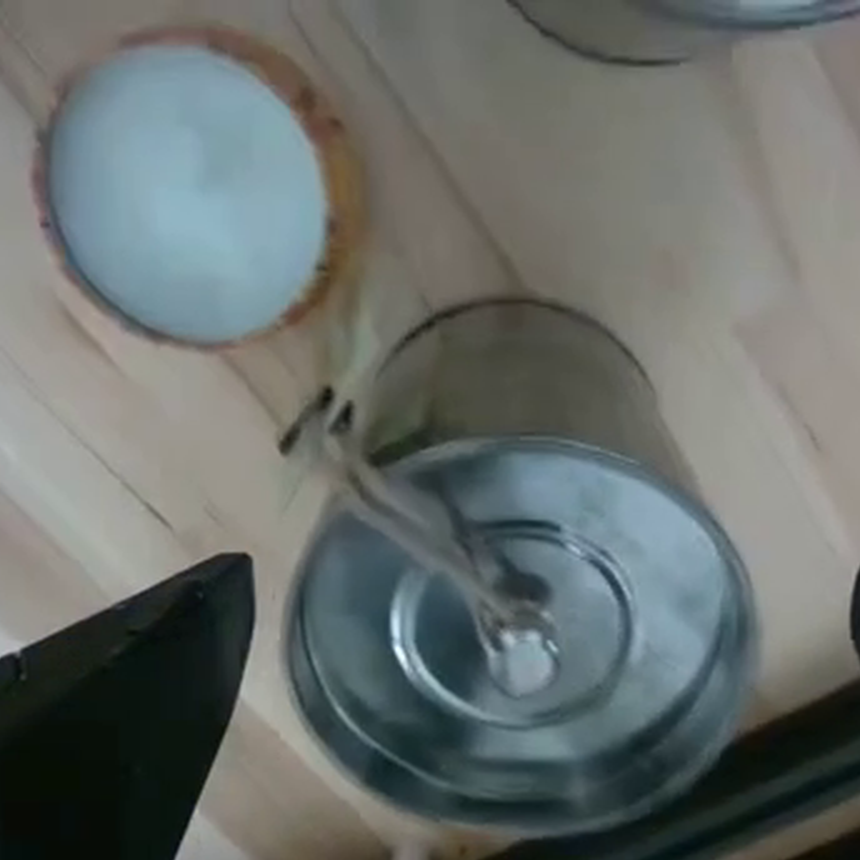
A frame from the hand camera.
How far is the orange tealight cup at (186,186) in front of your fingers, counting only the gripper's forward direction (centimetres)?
The orange tealight cup at (186,186) is 7.2 cm ahead.
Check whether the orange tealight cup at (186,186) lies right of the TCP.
no
